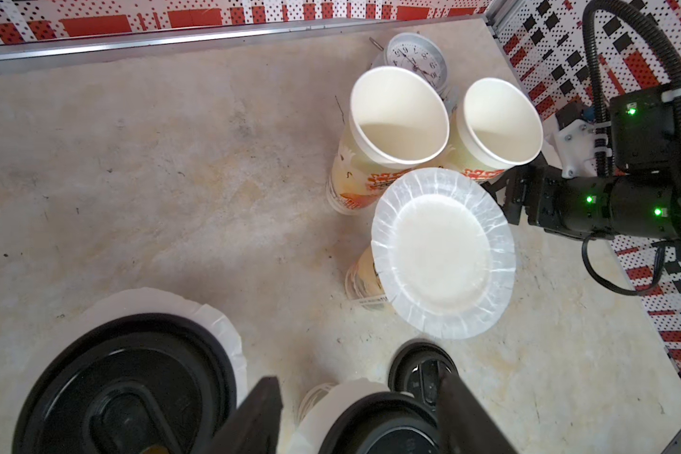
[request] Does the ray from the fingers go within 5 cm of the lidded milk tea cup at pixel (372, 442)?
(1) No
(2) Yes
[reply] 1
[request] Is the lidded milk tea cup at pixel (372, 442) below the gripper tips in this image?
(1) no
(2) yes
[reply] 2
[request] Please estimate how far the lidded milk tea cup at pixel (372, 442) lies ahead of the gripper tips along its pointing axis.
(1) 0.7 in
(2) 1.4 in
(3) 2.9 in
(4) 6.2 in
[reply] 2
